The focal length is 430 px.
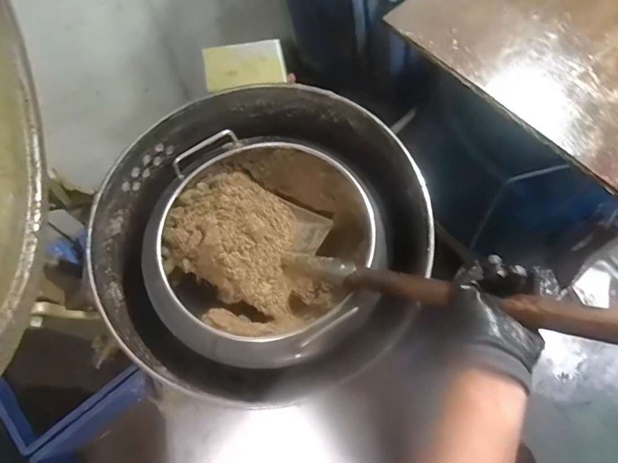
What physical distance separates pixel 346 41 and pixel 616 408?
50.32 inches

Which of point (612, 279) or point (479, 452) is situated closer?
point (479, 452)

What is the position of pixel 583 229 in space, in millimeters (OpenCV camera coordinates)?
(493, -4, 770)

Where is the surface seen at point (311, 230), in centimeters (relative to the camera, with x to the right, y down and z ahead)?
(0.4, -0.2, 71.7)

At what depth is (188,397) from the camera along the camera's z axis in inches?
20.74

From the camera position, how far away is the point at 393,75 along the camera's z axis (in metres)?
1.007

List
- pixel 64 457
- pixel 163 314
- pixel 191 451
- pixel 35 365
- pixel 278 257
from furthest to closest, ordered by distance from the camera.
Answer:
pixel 35 365 > pixel 64 457 > pixel 278 257 > pixel 163 314 > pixel 191 451

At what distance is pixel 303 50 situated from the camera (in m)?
1.265

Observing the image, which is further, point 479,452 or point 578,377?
point 578,377

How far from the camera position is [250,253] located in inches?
25.90

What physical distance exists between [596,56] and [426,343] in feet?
1.840

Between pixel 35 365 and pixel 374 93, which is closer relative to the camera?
pixel 374 93

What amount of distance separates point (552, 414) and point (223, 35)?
1.423 metres

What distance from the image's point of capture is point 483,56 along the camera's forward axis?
692 mm

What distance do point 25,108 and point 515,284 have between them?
1.933 feet

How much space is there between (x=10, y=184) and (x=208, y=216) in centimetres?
26.1

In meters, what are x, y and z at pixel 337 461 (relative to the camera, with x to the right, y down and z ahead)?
(0.036, 0.294, 0.548)

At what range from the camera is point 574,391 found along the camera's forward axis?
1.264 meters

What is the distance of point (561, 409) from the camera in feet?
4.068

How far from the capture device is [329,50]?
3.761ft

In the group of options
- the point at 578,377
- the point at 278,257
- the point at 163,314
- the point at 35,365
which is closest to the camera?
the point at 163,314

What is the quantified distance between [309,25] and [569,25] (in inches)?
24.94

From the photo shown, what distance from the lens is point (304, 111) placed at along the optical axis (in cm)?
73.3
